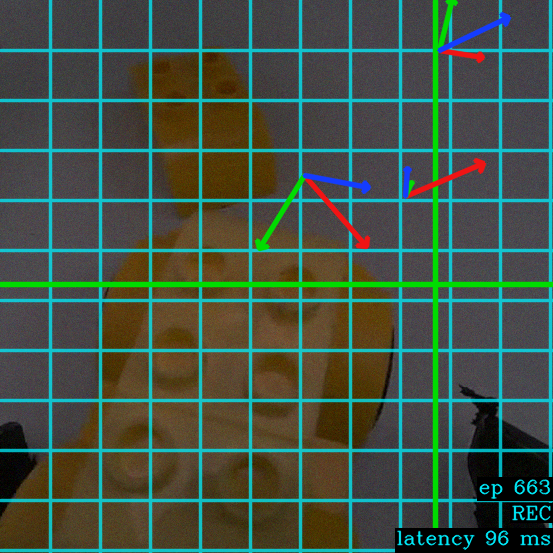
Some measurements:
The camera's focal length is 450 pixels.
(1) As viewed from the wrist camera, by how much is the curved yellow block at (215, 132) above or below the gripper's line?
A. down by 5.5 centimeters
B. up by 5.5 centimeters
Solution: B
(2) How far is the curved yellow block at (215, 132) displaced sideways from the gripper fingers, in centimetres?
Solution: Left by 0.9 centimeters
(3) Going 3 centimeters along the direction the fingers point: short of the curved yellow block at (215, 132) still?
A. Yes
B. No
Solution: A
